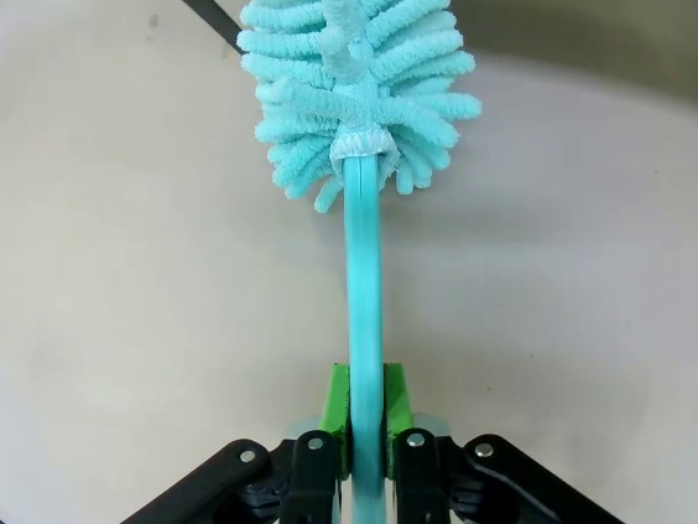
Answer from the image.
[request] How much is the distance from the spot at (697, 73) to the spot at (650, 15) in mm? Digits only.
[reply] 37
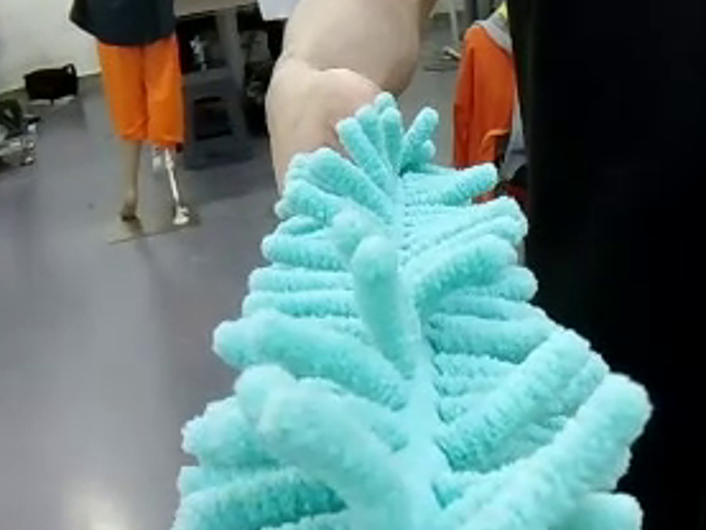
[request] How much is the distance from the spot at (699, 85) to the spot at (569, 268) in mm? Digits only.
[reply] 168
